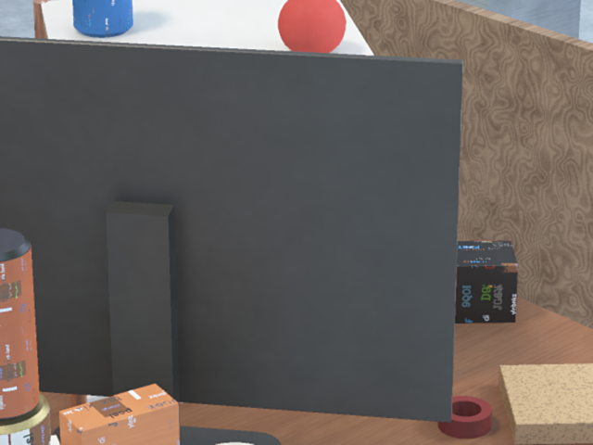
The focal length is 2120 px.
Tell me how far into the scene the spot at (483, 318) sits, measured from the camera. Roughly is fine. Write numbers in words.
two hundred twenty-six centimetres
i need the depth for the spot at (82, 235)
Roughly is fine. Write numbers in words.
one hundred eighty-eight centimetres
How far from the camera would you say the spot at (476, 436) is? Roughly is fine. Write numbers in words.
two hundred four centimetres
